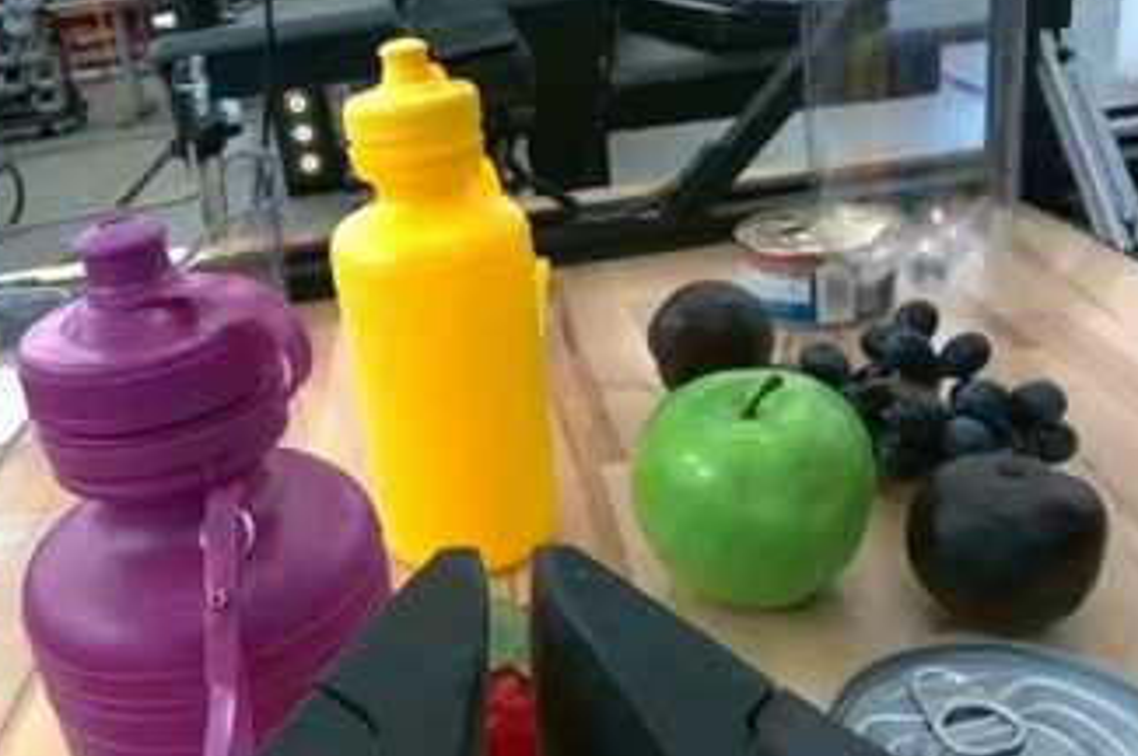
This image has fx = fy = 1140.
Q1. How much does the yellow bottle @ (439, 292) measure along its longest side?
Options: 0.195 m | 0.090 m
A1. 0.195 m

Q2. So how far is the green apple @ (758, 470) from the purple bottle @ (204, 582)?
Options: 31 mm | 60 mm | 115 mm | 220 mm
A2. 220 mm

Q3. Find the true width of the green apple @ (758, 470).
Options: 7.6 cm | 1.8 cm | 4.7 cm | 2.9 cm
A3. 7.6 cm

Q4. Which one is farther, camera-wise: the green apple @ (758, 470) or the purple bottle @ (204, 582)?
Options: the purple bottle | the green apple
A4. the green apple

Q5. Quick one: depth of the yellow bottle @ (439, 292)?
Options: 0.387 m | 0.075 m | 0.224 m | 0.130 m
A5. 0.387 m

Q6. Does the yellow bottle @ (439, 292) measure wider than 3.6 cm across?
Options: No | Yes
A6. Yes

